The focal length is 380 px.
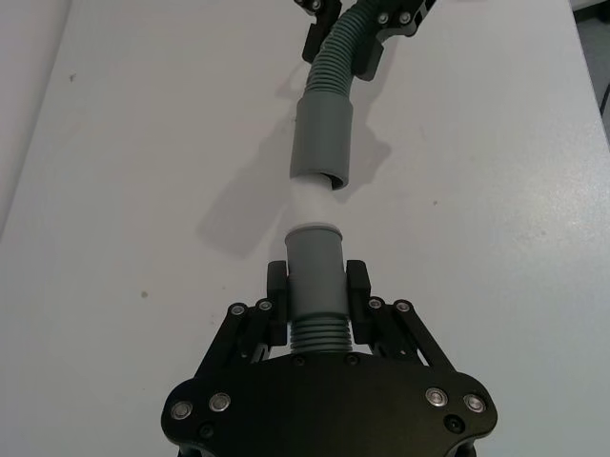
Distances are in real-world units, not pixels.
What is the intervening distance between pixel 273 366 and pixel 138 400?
20.6 cm

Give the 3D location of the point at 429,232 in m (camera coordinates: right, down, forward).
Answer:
(0.086, 0.002, 0.259)

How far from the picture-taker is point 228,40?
382mm

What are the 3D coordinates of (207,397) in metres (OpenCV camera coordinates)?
(-0.028, 0.048, 0.108)

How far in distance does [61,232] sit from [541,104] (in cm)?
41.6

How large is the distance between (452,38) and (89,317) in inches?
14.61

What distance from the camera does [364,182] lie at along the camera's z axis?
28.3 cm

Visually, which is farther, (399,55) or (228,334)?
(399,55)

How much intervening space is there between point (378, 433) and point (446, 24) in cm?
31.3

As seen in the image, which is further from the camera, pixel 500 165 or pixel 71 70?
pixel 71 70

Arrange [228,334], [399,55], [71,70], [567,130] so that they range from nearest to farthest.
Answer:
[228,334]
[567,130]
[399,55]
[71,70]

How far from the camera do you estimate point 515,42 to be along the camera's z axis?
0.275 meters

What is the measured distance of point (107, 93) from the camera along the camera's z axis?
0.421 m

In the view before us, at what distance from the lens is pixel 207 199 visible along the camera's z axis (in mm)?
325

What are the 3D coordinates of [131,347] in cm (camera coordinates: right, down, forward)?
(-13.4, 9.1, 28.9)

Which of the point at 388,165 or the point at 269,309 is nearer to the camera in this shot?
the point at 269,309

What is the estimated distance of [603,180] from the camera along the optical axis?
0.232m

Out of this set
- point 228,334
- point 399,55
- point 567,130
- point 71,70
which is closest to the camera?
point 228,334

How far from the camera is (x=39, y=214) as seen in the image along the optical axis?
37.2 centimetres

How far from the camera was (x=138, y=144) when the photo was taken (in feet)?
1.222

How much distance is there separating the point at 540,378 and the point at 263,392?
181mm

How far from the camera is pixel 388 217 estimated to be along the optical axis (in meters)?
0.269

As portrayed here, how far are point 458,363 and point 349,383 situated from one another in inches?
5.58
